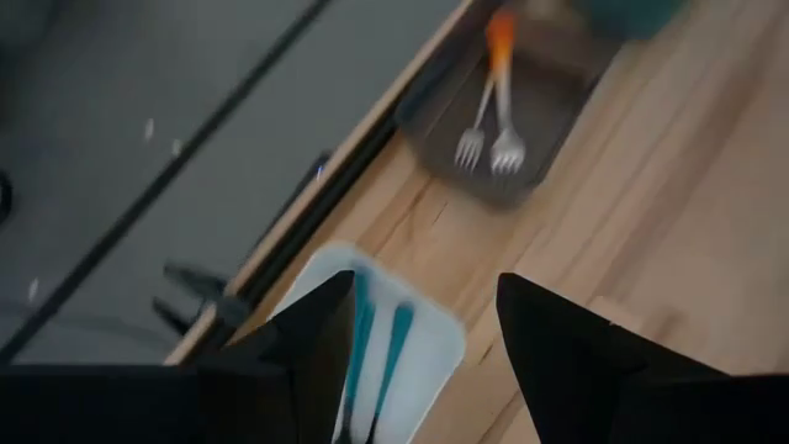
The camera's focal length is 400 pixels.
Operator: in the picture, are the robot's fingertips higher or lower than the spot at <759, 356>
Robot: higher
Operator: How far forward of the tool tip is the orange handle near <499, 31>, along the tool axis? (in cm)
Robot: 34.5 cm
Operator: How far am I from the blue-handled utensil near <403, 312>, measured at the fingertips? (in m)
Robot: 0.267 m
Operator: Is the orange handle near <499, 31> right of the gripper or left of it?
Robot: right
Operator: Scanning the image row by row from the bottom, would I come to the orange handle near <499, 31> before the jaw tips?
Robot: no
